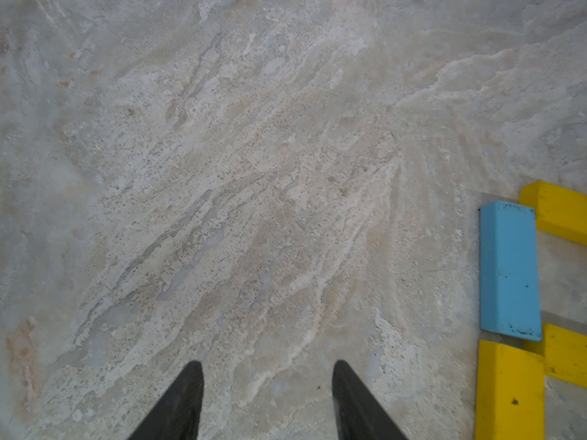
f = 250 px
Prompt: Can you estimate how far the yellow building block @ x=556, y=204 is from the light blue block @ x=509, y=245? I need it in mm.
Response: around 49 millimetres

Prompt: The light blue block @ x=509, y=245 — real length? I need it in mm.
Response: around 86 millimetres

